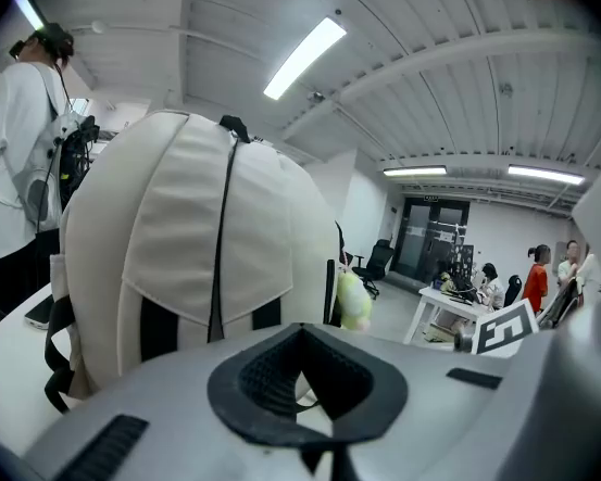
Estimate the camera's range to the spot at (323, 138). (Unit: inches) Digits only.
120.1

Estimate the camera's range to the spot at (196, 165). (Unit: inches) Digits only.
5.2

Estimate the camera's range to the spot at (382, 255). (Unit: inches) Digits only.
119.4

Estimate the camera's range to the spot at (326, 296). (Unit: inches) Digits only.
7.6

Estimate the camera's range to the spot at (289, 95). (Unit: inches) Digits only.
77.6

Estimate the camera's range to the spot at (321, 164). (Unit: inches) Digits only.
150.2

